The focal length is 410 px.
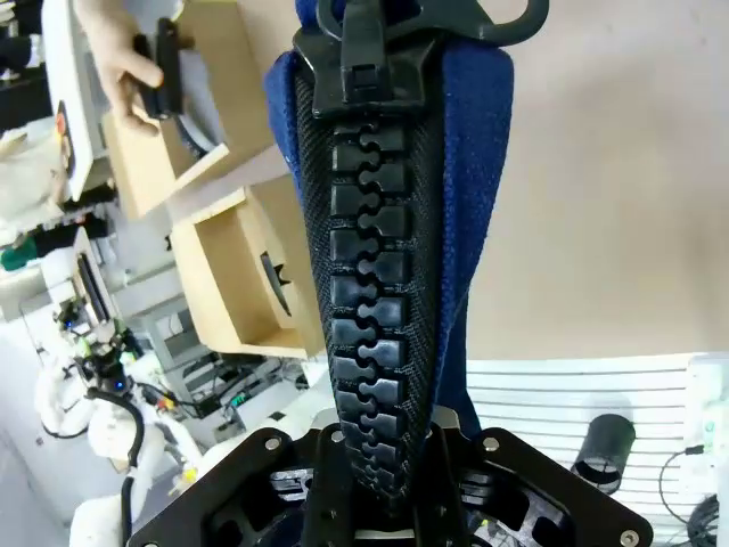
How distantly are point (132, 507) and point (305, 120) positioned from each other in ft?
2.924

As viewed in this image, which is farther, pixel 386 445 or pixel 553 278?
pixel 553 278

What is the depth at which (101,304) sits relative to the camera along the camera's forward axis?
6.058 ft

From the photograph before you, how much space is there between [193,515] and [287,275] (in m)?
0.456

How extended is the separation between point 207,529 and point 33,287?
6597 mm

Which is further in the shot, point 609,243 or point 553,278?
point 553,278

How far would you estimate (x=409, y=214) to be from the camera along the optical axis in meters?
0.074

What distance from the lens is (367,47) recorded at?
0.229ft

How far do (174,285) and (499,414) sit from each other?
308.5cm

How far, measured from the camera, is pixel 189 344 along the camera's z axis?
7.403 ft

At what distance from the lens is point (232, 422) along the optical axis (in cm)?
237.9

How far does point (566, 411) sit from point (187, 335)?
246.7cm

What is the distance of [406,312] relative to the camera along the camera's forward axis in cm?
7.6

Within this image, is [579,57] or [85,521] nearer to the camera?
[579,57]

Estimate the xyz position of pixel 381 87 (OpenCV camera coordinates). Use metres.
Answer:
(0.003, -0.035, 0.070)

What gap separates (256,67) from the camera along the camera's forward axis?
519 millimetres

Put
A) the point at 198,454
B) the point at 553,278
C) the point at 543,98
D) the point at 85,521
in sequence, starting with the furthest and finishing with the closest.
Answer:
the point at 198,454
the point at 85,521
the point at 553,278
the point at 543,98

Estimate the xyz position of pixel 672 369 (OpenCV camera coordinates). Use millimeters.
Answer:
(401, 114, 429)

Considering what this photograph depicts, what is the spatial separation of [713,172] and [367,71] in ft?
1.071

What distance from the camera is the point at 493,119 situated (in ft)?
0.253

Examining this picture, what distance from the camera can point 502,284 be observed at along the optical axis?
0.411m

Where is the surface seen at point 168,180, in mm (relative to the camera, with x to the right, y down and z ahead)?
(-329, -169, 631)

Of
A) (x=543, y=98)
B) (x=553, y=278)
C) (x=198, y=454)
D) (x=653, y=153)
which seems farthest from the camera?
(x=198, y=454)
